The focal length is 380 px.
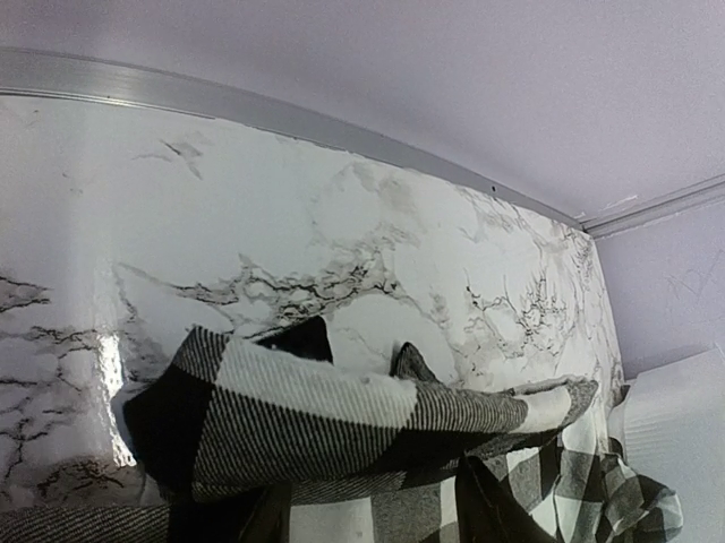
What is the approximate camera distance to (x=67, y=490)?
0.07 meters

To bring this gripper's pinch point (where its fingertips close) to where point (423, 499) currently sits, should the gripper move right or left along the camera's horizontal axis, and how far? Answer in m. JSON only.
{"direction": "right", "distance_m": 0.021}

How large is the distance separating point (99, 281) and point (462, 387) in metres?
0.17

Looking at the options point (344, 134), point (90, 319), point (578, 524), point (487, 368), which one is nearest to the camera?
point (90, 319)

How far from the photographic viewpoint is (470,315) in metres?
0.22

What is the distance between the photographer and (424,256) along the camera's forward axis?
0.20 metres

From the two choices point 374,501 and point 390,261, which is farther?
point 390,261

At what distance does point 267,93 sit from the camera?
16.3 cm

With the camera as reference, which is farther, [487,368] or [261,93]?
[487,368]

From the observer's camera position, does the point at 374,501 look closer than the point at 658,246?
Yes

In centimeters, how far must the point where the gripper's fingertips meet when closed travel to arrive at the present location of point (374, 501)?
4.2

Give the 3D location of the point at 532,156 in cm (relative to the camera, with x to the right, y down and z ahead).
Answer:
(14.0, -10.5, 29.7)

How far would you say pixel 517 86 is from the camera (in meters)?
0.20

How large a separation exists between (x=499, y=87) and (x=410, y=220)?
3.81 inches

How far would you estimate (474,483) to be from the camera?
7.6 cm

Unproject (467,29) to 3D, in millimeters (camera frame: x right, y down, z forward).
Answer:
(45, -115, 147)

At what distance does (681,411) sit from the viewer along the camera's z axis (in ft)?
1.05

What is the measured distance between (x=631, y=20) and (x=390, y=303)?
198 millimetres

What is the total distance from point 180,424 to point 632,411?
0.49 m

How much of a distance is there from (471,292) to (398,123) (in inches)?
4.38

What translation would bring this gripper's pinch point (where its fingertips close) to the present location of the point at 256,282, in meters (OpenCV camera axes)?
(-0.040, -0.052, 0.034)

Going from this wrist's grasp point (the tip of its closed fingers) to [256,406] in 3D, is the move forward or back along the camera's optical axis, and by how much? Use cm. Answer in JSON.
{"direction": "back", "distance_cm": 1.9}

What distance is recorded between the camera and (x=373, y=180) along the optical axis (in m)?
0.19

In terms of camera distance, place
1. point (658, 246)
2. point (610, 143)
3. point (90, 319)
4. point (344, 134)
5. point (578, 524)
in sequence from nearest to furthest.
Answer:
point (90, 319) → point (344, 134) → point (578, 524) → point (610, 143) → point (658, 246)

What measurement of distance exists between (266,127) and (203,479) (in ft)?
0.45

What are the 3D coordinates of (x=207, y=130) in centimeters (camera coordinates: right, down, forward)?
(-6.1, -5.6, 12.7)

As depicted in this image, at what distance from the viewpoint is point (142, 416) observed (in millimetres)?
83
